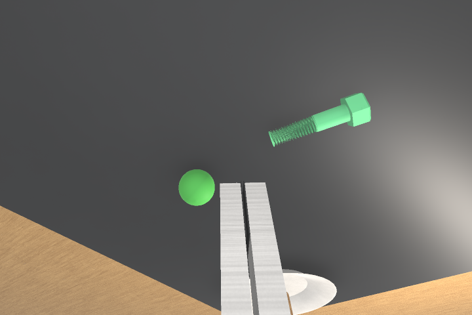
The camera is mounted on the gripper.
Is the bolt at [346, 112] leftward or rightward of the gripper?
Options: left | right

right

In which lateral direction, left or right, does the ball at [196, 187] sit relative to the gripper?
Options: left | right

left

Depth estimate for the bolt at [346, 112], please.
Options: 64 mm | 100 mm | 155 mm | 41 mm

155 mm

